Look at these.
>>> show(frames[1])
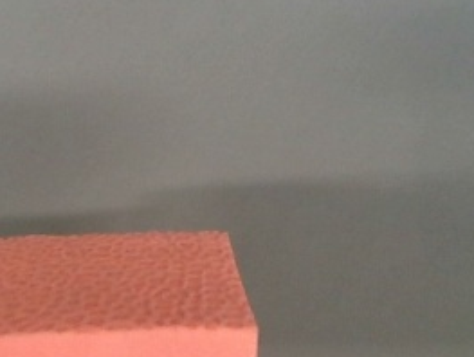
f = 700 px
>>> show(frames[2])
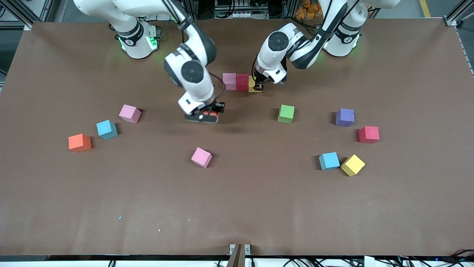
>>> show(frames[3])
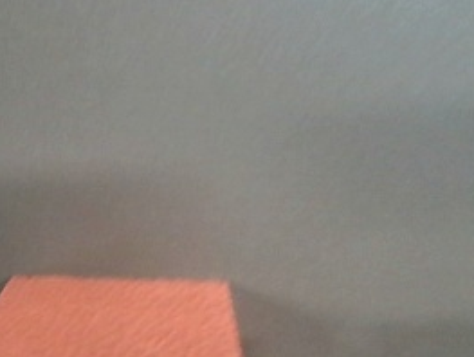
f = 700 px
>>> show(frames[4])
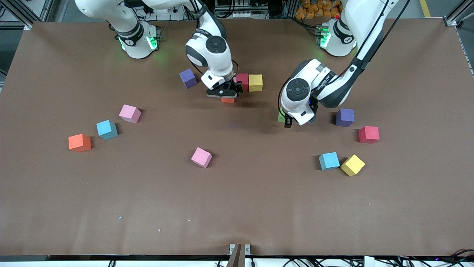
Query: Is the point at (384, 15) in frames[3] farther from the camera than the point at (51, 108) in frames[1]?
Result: No
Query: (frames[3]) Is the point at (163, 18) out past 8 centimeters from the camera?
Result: Yes
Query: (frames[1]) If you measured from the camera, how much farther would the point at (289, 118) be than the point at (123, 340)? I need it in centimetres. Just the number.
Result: 12.1
